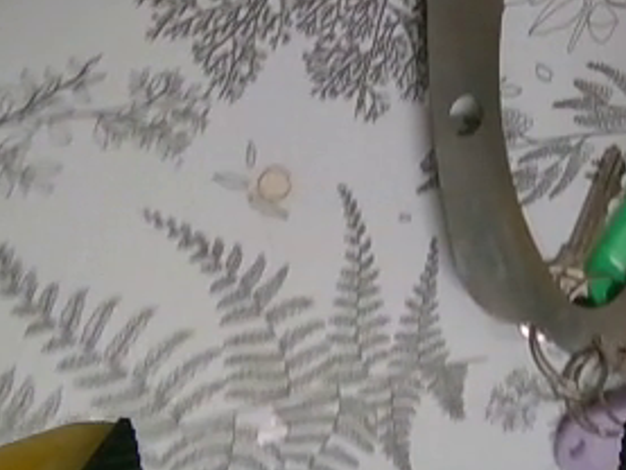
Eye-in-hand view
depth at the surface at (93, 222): 0.179 m
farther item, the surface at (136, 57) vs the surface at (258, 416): The surface at (258, 416)
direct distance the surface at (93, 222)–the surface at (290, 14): 0.058 m
